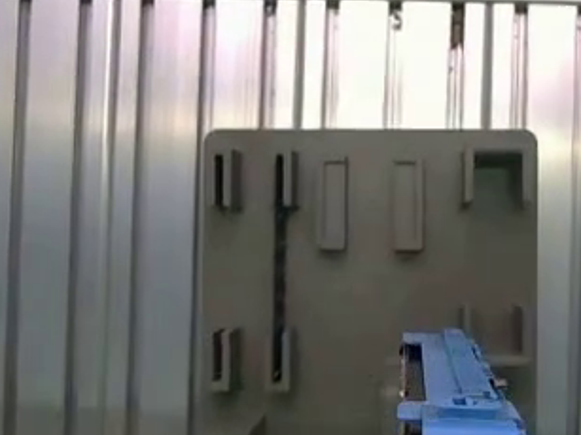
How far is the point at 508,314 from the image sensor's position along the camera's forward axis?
17.60 inches

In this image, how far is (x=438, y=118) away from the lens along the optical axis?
1.537 feet

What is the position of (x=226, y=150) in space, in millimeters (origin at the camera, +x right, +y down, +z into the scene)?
(-37, -40, 460)

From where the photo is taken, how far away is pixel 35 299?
51.1 cm

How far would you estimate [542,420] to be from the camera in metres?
0.450

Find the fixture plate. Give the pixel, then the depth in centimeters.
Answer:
[368,301], 46.4 centimeters

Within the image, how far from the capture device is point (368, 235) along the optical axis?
1.523ft

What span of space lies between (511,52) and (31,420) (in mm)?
387

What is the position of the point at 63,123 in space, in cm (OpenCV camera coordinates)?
(-14.3, -6.0, 51.1)

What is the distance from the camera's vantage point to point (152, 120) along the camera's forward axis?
1.644 ft

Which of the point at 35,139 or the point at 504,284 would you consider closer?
the point at 504,284

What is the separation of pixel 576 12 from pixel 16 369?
426 millimetres

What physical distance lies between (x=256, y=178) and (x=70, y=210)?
0.124 metres

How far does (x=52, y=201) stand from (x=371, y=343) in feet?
0.737

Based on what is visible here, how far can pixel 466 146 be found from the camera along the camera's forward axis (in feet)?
1.374

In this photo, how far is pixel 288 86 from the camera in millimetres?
486

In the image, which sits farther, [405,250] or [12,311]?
[12,311]
